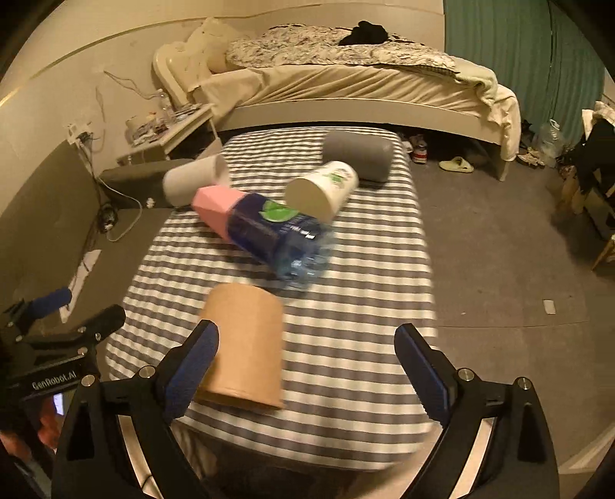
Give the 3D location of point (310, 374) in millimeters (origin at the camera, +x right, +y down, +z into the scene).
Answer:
(3, 103, 193)

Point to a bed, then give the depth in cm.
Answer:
(346, 85), 94.3 cm

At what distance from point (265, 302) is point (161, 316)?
0.16 m

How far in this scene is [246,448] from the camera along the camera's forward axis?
0.15 metres

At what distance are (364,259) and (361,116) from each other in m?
1.10

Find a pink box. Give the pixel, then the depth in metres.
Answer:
(215,205), 0.262 metres

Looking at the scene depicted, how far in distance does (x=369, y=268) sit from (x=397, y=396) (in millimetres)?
137

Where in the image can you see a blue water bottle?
(277, 238)

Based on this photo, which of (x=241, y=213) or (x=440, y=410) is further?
(x=241, y=213)

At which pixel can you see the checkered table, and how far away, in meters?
[365, 346], 0.202 meters

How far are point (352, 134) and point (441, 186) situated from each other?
102.2 centimetres

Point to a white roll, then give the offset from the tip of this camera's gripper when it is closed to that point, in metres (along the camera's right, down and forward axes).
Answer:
(192,180), offset (-0.174, -0.153, 0.185)

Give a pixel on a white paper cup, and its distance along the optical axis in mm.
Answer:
(321,190), 243 mm

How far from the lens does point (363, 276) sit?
0.25 metres

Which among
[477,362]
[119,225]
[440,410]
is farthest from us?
[119,225]

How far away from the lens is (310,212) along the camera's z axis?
264 mm

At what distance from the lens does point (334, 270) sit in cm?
25.5

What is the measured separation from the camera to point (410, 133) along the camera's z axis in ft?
3.98

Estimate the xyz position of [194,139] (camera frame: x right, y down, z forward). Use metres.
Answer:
(-0.650, -0.685, 1.133)

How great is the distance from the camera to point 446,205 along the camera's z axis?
992mm

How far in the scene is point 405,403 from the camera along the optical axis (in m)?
0.16

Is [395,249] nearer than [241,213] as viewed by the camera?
No

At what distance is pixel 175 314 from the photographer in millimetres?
243
